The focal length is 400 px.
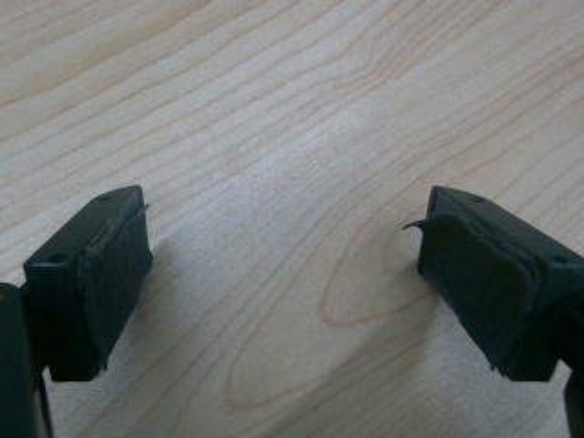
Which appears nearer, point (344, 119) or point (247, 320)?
point (247, 320)

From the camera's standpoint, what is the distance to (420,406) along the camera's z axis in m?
0.09

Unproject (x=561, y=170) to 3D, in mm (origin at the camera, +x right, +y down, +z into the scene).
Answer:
(80, -14, 125)

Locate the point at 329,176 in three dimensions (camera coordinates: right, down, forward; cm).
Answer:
(1.1, -1.3, 11.8)

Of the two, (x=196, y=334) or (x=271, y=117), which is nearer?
(x=196, y=334)

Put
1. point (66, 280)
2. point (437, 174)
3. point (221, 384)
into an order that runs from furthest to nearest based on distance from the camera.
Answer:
point (437, 174)
point (221, 384)
point (66, 280)

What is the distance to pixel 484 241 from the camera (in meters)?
0.07

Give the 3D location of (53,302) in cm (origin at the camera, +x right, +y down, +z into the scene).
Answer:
(-3.8, 1.3, 6.0)

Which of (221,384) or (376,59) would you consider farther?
(376,59)

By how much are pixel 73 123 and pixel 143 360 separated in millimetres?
77

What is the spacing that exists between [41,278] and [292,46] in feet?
0.38

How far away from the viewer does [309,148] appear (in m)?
0.12

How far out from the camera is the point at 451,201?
0.09 m

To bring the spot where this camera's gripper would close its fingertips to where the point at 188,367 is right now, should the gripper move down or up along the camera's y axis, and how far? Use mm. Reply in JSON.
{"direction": "down", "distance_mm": 33}

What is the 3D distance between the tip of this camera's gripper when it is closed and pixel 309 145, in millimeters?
27

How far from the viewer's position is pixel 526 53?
0.15 m

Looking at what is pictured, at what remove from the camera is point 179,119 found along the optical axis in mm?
122

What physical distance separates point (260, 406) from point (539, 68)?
14.3cm

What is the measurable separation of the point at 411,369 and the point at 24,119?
0.13 metres

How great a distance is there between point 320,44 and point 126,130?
7.4 cm

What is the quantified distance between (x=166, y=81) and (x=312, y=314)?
8.9 cm

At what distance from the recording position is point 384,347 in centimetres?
9.8

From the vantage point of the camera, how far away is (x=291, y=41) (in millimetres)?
141

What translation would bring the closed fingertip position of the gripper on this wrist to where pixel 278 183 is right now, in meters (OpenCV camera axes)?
(-0.004, -0.012, 0.003)

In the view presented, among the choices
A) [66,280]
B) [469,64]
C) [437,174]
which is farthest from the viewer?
[469,64]

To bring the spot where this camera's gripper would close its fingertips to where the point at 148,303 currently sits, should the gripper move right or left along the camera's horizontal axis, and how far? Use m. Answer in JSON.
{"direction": "left", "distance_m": 0.036}

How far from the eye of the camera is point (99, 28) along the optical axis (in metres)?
0.14
